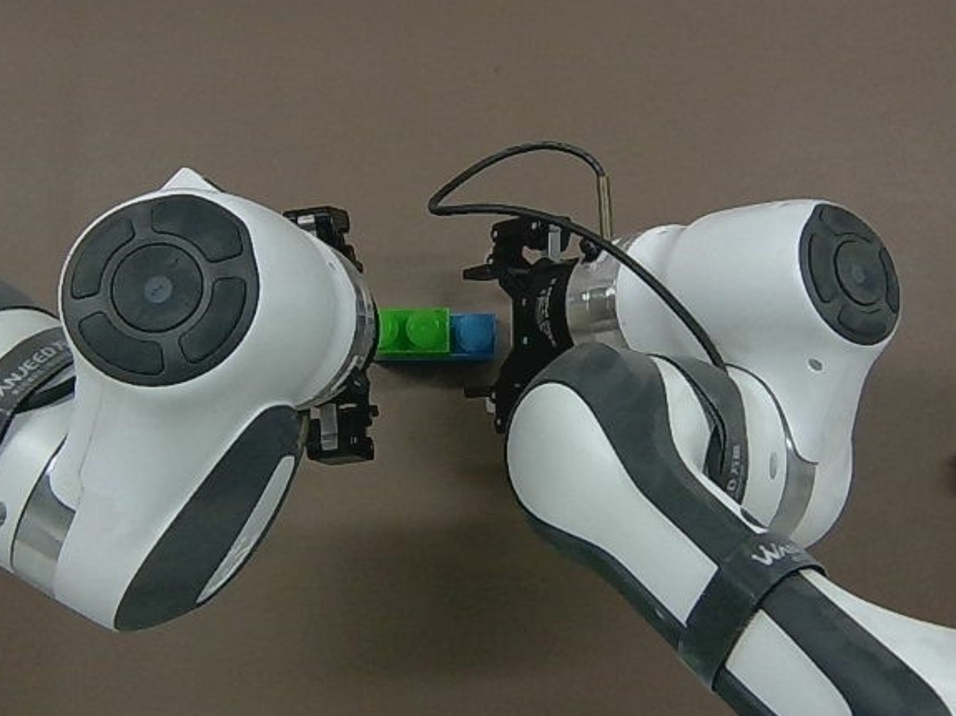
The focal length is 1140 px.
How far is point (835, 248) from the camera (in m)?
0.532
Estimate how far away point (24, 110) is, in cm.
87.7
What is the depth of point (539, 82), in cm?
88.1
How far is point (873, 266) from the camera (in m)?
0.543
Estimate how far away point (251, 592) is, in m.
0.837
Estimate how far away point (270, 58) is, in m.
0.885
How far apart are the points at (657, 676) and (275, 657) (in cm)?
27.8
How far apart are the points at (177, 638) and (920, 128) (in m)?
0.679
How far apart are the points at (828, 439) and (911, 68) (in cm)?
44.7
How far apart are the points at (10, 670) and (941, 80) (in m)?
0.822
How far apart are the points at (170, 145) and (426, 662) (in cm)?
43.5
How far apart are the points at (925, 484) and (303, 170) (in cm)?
52.3
